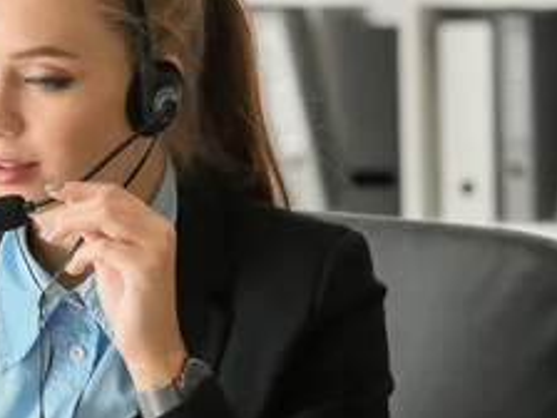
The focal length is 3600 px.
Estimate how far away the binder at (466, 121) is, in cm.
606.0
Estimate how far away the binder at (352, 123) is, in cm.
631.7
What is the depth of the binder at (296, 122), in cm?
609.7
